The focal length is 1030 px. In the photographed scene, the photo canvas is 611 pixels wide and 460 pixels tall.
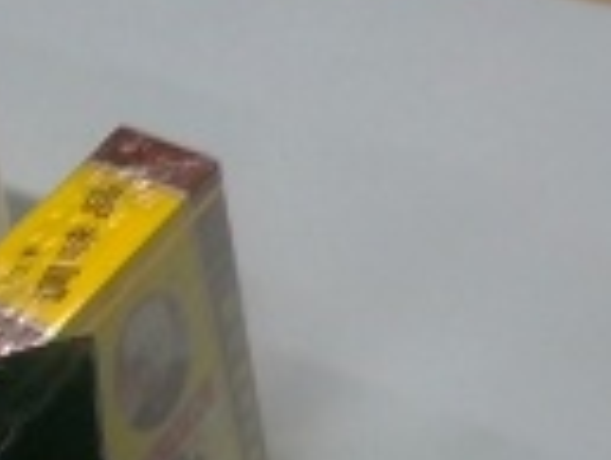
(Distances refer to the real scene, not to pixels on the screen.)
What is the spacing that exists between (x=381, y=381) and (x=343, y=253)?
55 millimetres

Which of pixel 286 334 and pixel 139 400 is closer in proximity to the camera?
pixel 139 400

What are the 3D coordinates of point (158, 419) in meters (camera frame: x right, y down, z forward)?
(-0.028, 0.037, 0.203)

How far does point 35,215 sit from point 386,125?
0.22 metres

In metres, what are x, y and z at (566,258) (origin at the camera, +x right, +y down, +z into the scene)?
(0.086, 0.009, 0.333)

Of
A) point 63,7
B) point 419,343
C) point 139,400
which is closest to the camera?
point 139,400

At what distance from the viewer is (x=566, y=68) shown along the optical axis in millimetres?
407

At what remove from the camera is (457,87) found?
40.4 centimetres

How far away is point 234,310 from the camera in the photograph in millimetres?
215

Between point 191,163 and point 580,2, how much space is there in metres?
0.30

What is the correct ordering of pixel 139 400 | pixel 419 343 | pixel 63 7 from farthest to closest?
pixel 63 7 > pixel 419 343 > pixel 139 400

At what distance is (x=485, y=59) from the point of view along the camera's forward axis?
0.42m

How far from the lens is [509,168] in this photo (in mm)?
368

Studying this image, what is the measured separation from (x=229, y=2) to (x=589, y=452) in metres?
0.27

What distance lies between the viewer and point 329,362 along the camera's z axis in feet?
1.02

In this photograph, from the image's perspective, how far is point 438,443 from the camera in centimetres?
28.5

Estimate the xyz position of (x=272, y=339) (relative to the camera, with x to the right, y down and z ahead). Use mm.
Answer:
(-10, 34, 318)

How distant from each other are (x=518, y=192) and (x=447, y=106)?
0.179 ft

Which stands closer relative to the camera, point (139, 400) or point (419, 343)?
point (139, 400)

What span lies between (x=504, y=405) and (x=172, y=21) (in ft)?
0.78

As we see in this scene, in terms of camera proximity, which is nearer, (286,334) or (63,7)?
(286,334)

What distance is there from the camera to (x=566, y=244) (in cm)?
33.8

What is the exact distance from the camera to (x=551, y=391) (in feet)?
0.97
